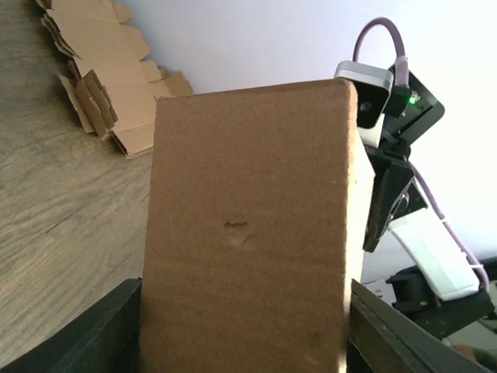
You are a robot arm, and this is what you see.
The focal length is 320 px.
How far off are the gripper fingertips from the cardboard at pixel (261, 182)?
0.039 metres.
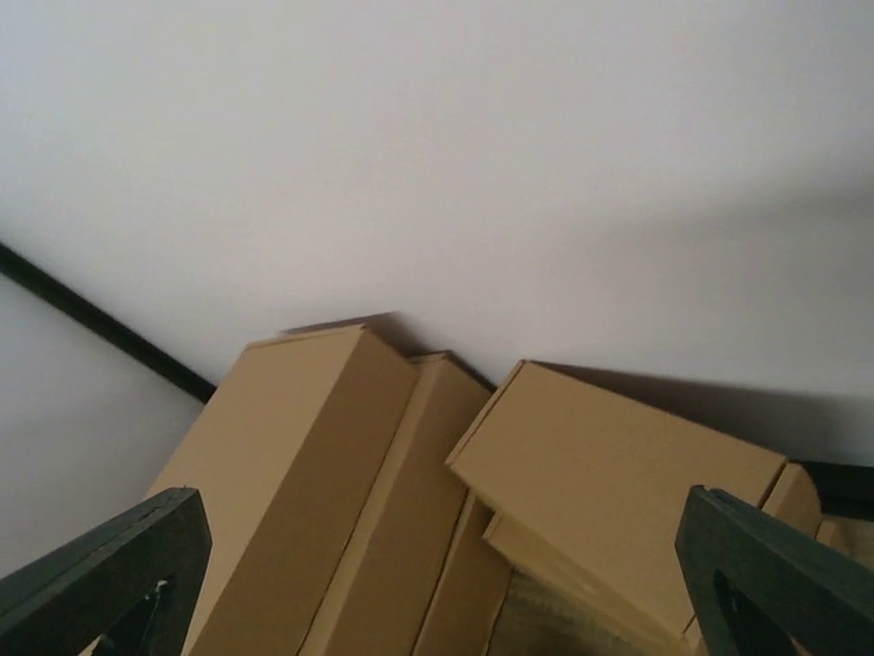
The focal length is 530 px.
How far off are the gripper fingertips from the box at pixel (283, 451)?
0.264 metres.
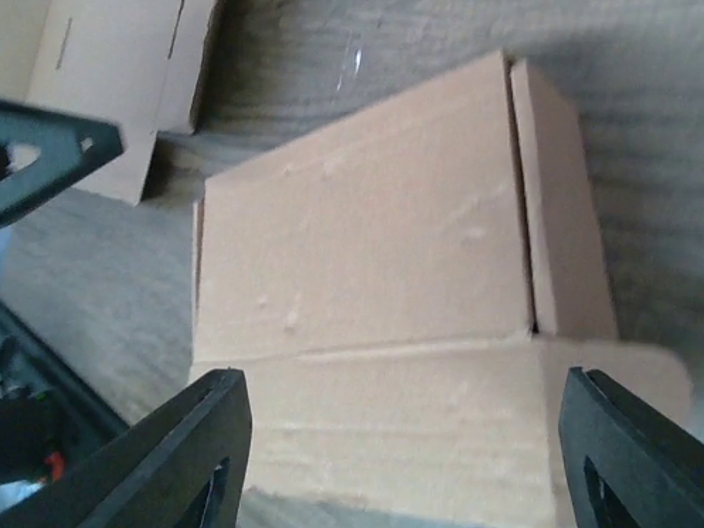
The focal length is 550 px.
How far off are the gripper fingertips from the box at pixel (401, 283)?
0.092 metres.
